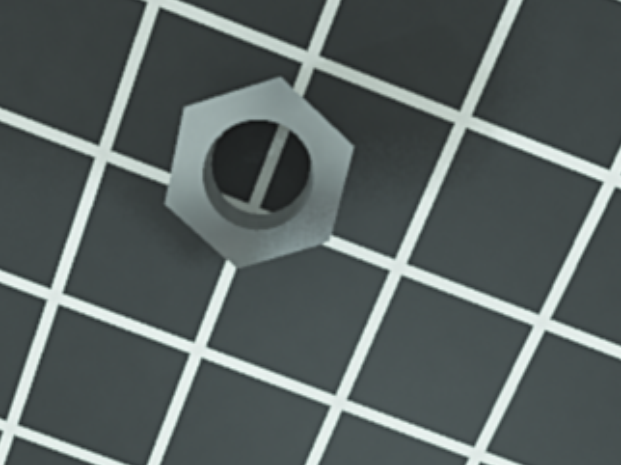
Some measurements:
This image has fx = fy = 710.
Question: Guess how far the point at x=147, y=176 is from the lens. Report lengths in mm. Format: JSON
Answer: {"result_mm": 148}

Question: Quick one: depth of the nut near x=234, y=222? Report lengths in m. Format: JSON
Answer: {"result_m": 0.135}

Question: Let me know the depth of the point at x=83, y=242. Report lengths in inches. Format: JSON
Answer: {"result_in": 5.9}

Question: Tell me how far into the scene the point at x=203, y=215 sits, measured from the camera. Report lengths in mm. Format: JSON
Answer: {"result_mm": 133}

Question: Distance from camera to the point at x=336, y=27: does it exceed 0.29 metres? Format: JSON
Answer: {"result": false}

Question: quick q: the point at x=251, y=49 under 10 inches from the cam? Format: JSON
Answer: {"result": true}

